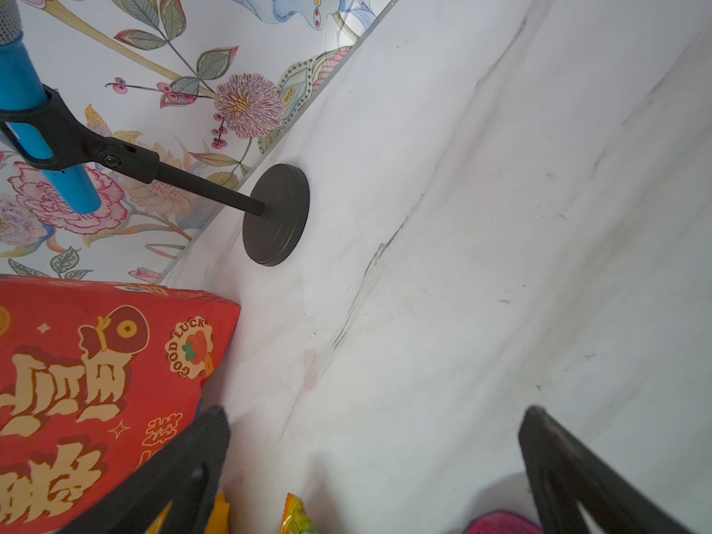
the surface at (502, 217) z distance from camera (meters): 0.183
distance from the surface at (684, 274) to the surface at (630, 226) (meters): 0.028
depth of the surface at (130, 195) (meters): 0.490
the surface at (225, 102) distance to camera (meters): 0.397
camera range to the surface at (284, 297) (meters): 0.326
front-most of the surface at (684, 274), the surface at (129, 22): surface at (684, 274)
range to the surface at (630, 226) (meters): 0.140
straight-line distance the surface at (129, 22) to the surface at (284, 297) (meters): 0.312
